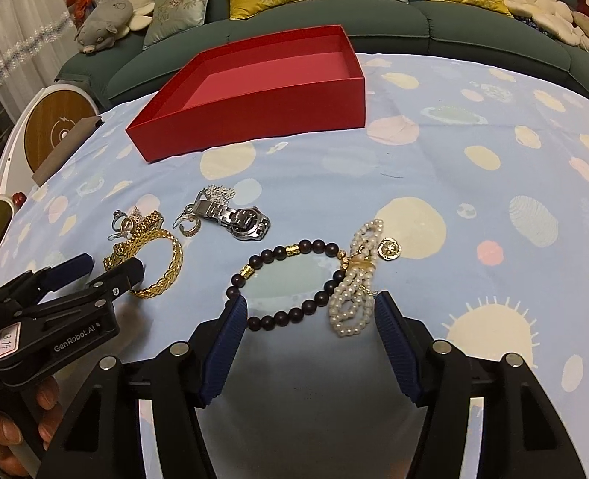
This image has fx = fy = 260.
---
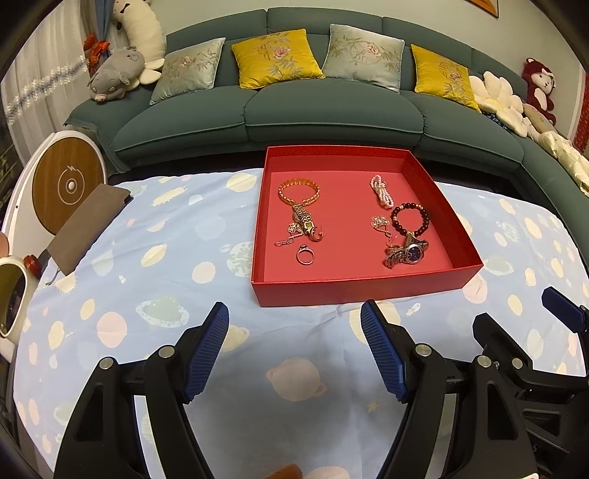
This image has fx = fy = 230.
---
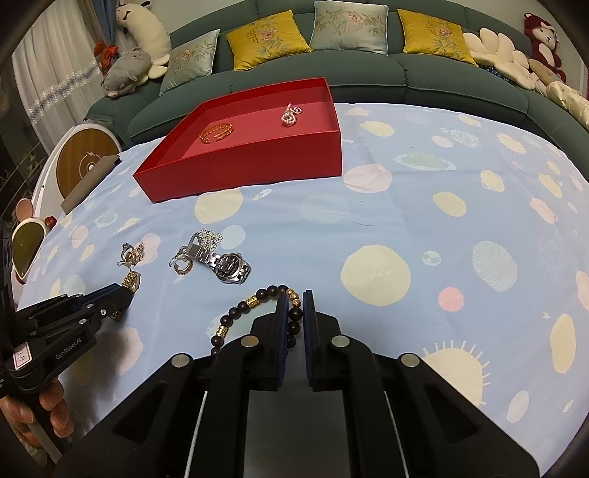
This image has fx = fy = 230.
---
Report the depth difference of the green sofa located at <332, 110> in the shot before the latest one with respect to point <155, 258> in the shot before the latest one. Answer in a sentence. Depth difference is 457 millimetres.
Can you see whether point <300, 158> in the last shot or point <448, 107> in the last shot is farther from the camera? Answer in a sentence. Point <448, 107> in the last shot, it's more distant.
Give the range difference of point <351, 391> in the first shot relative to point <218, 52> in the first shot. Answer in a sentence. That's about -231 millimetres.
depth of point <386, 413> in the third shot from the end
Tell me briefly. Close to 100 millimetres.
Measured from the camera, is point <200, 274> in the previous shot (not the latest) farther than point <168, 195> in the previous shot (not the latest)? no
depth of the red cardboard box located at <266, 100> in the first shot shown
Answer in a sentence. I'd estimate 194 millimetres.
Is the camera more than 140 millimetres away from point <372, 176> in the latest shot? yes
